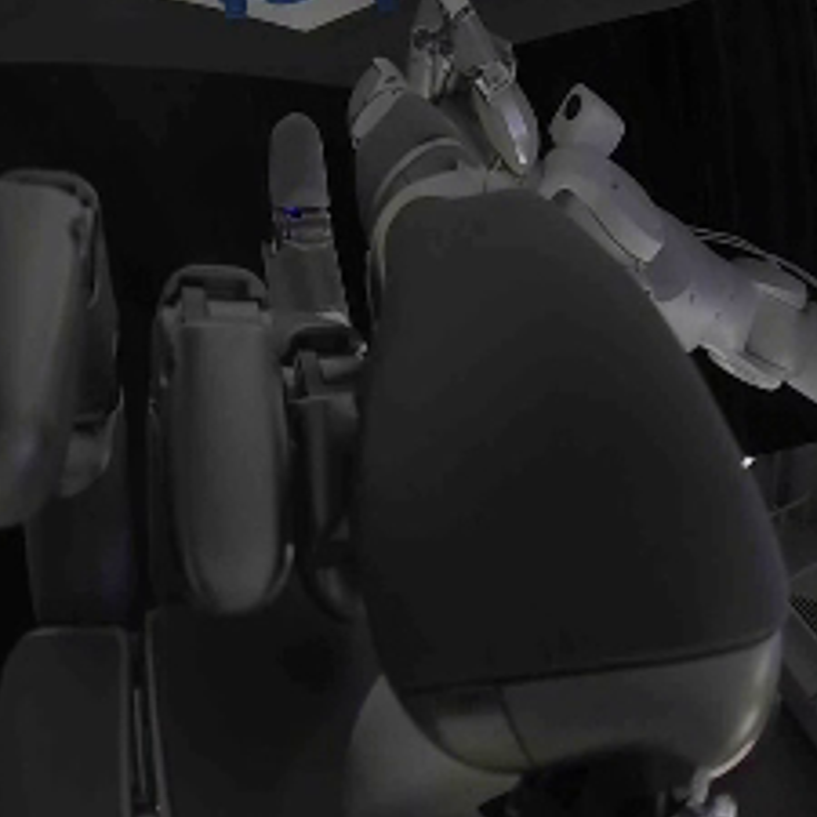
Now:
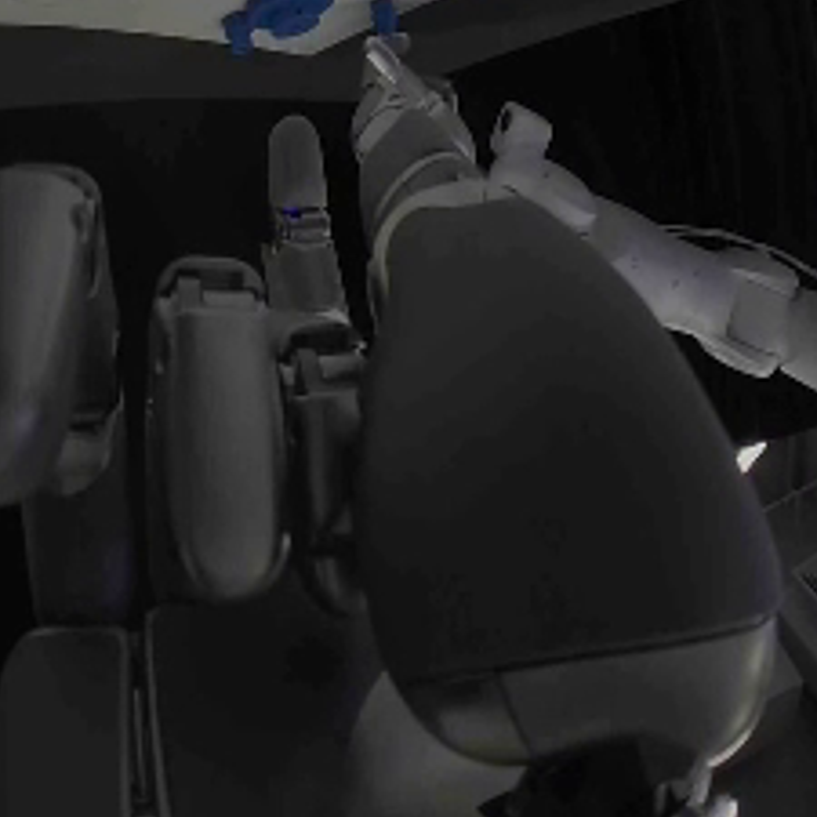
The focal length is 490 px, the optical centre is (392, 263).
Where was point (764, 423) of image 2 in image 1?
[753, 438]
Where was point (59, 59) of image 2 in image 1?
[48, 13]
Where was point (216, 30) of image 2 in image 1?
out of view
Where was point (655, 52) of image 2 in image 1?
[656, 60]
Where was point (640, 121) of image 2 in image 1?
[639, 128]
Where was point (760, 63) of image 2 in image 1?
[761, 77]
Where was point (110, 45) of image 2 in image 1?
[100, 1]
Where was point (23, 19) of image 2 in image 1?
out of view
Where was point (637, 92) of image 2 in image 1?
[637, 98]
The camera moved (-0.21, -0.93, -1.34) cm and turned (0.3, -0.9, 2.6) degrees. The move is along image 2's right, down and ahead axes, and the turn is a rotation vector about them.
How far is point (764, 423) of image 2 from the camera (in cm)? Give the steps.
Match in image 1: (753, 438)
Lens distortion: too large to triangulate
Estimated depth ≈ 116.5 cm
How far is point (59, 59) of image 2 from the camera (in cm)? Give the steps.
Match in image 1: (48, 13)
Lens distortion: too large to triangulate
Estimated depth ≈ 27.6 cm
